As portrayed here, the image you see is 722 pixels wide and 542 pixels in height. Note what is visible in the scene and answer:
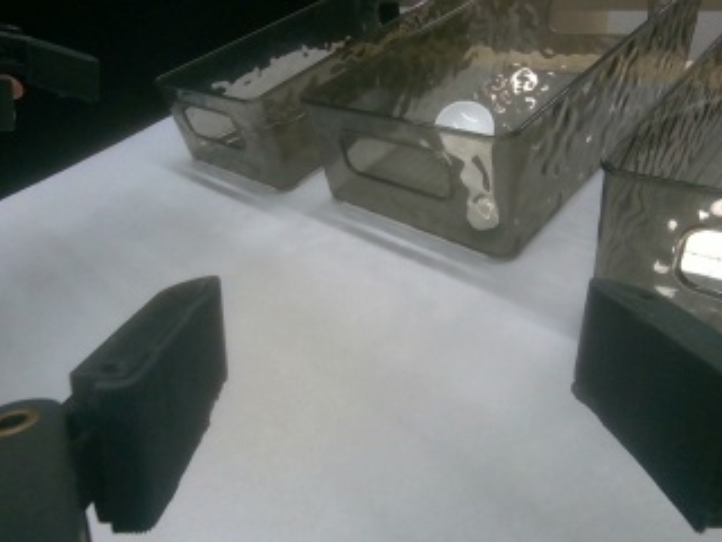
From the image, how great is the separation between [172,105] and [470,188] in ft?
0.974

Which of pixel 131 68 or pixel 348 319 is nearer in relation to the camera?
pixel 348 319

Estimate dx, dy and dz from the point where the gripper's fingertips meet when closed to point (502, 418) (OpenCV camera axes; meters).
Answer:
(0.051, 0.055, 0.091)

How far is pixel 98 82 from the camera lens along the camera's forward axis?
0.286 meters

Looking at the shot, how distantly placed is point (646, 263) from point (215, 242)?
26.7cm

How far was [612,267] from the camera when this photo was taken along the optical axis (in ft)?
0.710

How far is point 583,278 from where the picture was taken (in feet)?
0.831

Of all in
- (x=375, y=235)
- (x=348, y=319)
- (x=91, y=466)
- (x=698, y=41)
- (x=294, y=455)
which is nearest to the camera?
(x=91, y=466)

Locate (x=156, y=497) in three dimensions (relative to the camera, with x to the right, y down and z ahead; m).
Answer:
(-0.029, 0.032, 0.068)

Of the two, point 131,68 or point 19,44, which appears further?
point 131,68

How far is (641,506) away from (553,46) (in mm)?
399

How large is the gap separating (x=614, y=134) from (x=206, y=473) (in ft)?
1.013

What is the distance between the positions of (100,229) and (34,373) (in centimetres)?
15.1

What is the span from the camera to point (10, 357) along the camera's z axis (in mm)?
301

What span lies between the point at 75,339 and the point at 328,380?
6.80 inches

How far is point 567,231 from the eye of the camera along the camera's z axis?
0.928 ft

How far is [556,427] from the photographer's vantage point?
196mm

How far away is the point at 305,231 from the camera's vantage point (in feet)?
1.110

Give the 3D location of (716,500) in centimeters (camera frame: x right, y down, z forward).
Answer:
(4.9, 3.2, 6.8)

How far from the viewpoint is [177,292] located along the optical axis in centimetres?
8.6

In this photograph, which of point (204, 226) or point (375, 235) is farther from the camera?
point (204, 226)

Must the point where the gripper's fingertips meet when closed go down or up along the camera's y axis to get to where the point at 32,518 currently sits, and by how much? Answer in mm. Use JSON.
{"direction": "down", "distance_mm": 16}

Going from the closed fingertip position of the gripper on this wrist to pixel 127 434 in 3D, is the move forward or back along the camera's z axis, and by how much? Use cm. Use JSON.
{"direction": "back", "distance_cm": 5.0}

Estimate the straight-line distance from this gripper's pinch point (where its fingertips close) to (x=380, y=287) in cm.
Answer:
16.7

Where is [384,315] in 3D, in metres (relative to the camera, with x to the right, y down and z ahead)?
(0.013, 0.024, 0.263)

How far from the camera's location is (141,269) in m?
0.343

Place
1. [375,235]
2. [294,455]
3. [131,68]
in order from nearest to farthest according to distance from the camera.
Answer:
[294,455], [375,235], [131,68]
